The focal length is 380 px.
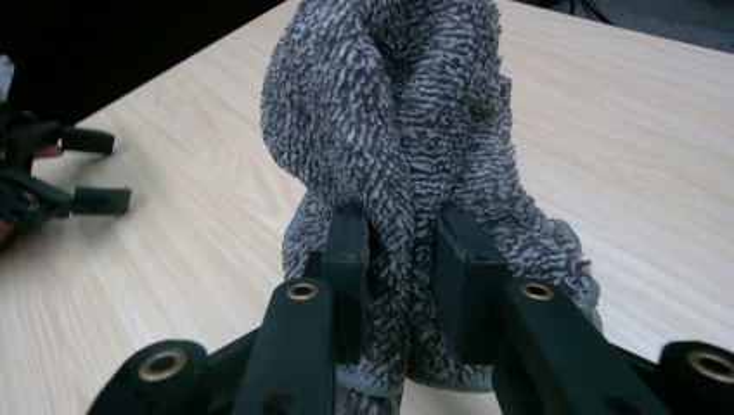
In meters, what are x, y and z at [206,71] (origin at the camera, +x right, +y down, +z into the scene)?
(-0.191, -0.162, 0.449)

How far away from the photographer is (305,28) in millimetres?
90

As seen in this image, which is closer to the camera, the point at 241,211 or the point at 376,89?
the point at 376,89

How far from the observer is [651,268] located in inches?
8.82

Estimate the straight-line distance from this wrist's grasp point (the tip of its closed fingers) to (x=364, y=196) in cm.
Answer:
2.6

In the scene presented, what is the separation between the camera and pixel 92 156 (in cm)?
38.6

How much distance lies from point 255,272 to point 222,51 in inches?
13.15

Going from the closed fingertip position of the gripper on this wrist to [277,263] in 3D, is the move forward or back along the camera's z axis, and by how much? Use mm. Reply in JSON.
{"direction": "forward", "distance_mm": 158}

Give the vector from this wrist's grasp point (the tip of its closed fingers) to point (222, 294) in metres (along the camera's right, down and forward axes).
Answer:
(-0.110, 0.055, 0.151)

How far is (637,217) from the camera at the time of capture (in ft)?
0.81

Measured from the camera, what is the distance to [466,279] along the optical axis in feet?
0.24

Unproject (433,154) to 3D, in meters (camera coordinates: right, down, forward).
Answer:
(0.017, -0.013, 0.097)

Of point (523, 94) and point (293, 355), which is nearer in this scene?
point (293, 355)

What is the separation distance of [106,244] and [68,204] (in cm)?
4.3

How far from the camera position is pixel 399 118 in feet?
0.32

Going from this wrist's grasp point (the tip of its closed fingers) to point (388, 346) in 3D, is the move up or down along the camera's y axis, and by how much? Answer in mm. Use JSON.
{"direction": "down", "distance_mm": 27}

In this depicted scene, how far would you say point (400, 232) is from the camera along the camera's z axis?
0.292 ft

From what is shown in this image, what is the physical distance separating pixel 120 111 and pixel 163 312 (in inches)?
11.26

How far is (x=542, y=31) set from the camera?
38.6cm

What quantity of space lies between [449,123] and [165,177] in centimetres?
32.5

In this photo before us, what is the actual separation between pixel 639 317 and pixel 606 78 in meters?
0.22

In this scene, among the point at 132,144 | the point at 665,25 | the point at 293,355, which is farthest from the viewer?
the point at 665,25

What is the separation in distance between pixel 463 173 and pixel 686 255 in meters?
0.21

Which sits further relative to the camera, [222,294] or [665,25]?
[665,25]

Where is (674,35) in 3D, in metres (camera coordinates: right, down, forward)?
(1.067, -0.596, 1.296)

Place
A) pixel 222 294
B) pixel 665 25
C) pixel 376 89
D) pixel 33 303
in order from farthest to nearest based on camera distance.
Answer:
pixel 665 25 → pixel 33 303 → pixel 222 294 → pixel 376 89

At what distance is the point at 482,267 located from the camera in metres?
0.07
